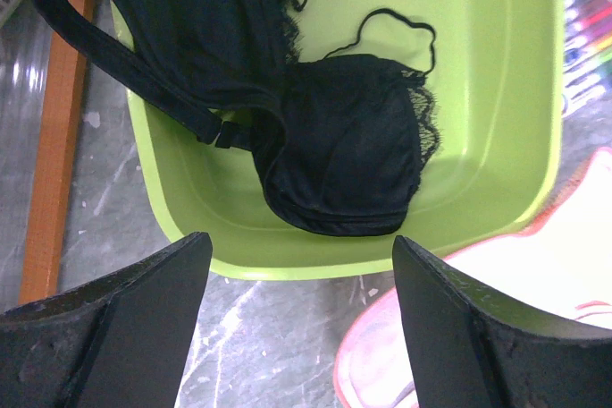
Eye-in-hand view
Question: How far is the green plastic tub at (495, 16) from my fingertips? In cm, please.
Answer: 26.3 centimetres

